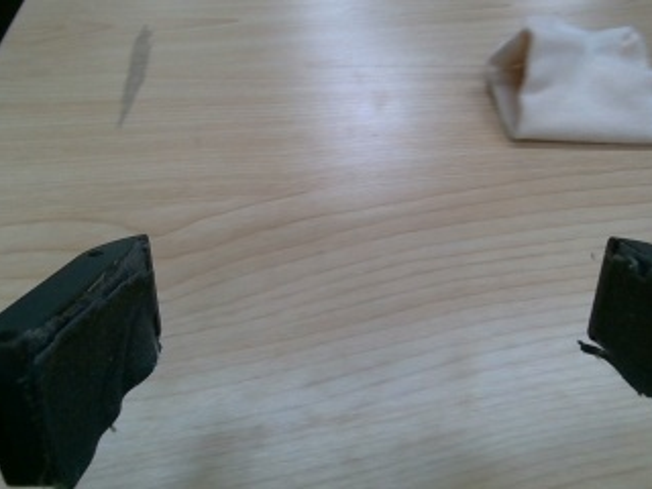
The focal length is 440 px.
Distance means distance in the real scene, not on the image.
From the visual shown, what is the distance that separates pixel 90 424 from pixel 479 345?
11.1cm

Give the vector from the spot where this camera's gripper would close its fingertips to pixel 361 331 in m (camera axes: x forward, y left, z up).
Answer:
(0.027, -0.001, -0.020)

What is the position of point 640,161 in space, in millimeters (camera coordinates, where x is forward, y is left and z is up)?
(195, -140, 37)

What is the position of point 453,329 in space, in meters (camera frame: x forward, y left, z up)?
(0.142, -0.041, -0.027)

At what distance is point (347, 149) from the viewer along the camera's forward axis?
19.3 centimetres

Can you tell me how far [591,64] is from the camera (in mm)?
207

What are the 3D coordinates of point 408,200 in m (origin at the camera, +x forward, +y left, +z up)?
(0.176, -0.033, 0.017)

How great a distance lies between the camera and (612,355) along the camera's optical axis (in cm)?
8.6

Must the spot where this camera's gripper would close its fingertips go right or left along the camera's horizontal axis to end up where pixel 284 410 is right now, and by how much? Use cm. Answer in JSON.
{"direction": "left", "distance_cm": 2.2}

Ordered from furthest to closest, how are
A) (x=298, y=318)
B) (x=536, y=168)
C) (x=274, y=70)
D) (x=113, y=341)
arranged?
(x=274, y=70)
(x=536, y=168)
(x=298, y=318)
(x=113, y=341)

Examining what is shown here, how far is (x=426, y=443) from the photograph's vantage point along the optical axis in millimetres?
120

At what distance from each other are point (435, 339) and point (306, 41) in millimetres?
185

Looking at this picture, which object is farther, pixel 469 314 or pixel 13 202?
pixel 13 202

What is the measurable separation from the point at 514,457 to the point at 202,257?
0.114 metres

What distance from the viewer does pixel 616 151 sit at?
199 millimetres

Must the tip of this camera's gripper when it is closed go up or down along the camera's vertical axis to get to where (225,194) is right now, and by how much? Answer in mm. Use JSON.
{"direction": "up", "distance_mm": 27}

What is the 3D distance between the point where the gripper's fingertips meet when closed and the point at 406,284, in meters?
0.042

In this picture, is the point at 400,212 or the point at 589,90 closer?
the point at 400,212

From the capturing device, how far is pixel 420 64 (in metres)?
0.237

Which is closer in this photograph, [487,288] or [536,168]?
[487,288]

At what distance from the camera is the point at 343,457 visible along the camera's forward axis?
0.385ft

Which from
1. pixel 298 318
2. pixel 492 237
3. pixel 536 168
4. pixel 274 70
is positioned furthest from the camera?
pixel 274 70

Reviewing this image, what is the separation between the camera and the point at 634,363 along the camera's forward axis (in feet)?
0.264

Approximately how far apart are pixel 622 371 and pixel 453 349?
0.187 feet

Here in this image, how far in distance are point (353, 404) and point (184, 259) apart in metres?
0.076

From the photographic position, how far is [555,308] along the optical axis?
147mm

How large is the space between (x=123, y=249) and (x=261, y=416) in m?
0.068
